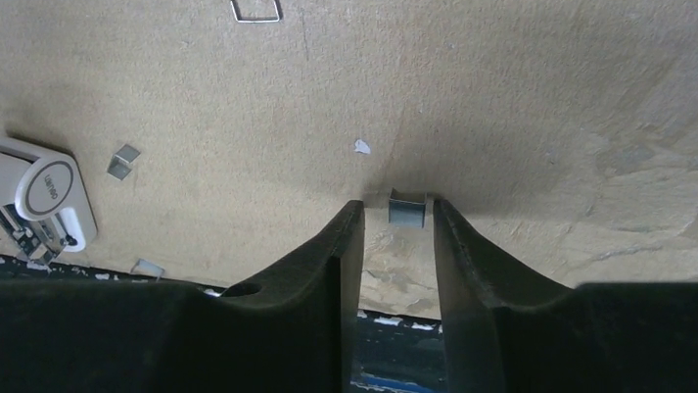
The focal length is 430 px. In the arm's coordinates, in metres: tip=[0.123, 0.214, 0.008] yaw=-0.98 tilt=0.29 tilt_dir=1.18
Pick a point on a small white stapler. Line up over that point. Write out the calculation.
Small white stapler: pixel (33, 196)
Where the gripper would land: (398, 208)
Gap right in the image ≈ -0.128 m
Gap up in the image ≈ 0.004 m
Image right, in the arm's axes = (cos(yaw), sin(yaw)) = (cos(-0.98), sin(-0.98)) = (0.557, -0.830)
Image up, in the arm's axes = (-sin(yaw), cos(yaw)) = (0.830, 0.557)
Move = gap right * image right + gap up * image up = -0.128 * (0.557, -0.830) + 0.004 * (0.830, 0.557) = (-0.068, 0.108) m
Goal = tip + move = (0.123, 0.214) + (-0.068, 0.108) = (0.055, 0.322) m
Length of the move = sqrt((-0.068)^2 + 0.108^2) = 0.128 m
Lined up before the move (within 0.02 m)? 0.128 >= 0.02, so no
